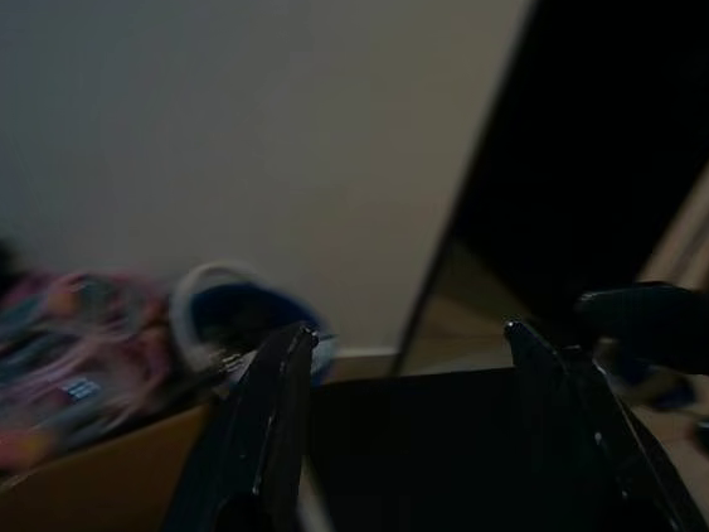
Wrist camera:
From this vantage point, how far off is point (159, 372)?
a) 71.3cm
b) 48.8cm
a
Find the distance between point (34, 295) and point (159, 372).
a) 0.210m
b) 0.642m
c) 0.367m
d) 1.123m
a
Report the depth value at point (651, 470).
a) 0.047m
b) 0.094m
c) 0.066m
c
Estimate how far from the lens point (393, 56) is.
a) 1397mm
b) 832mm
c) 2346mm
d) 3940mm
b
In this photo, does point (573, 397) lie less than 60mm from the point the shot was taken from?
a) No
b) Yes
a
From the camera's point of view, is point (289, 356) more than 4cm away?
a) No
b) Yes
b
